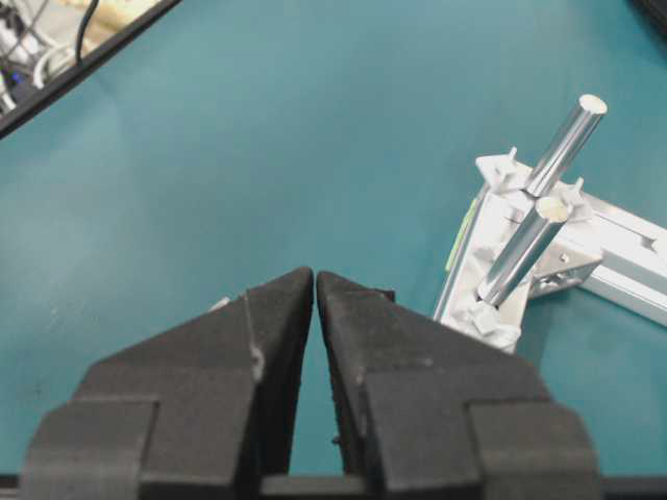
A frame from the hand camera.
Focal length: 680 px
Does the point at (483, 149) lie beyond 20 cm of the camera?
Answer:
yes
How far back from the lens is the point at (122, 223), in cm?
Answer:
approx. 28.5 cm
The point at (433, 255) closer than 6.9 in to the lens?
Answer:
no
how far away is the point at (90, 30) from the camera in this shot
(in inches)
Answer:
approx. 14.5 in
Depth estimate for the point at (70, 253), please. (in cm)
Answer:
approx. 27.0 cm
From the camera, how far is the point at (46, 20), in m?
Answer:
approx. 0.364 m
